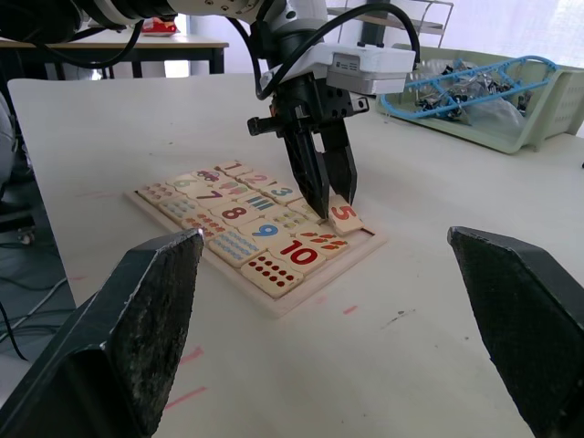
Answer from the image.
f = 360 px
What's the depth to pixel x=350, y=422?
Looks like 6.2 inches.

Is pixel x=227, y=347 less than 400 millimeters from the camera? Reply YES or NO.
YES

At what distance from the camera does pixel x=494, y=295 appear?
It's 3.1 inches away.

